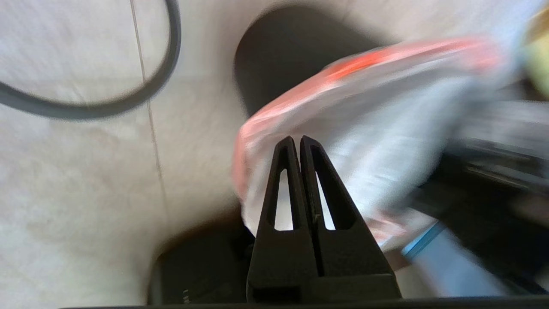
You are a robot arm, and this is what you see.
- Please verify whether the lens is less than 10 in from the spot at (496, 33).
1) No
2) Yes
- 1
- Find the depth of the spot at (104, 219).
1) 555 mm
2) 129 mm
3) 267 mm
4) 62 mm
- 1
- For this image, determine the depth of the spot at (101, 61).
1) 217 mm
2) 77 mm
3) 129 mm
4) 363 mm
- 4
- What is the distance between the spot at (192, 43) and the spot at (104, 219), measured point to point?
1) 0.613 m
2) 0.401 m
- 2
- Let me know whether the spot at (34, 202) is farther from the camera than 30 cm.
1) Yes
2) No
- 1
